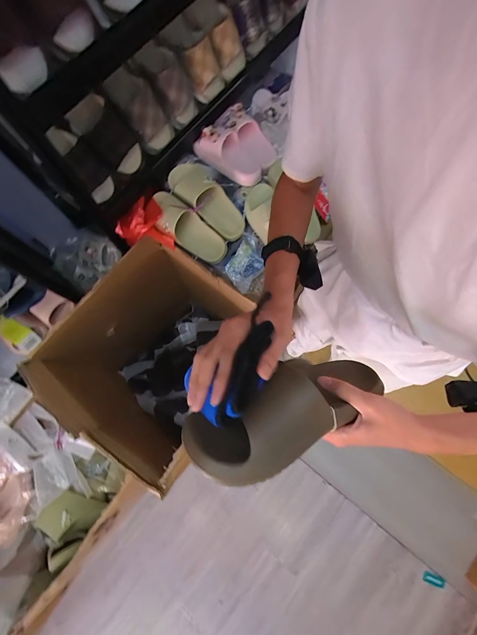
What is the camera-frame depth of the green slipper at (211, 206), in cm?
75.1
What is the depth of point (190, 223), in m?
0.713
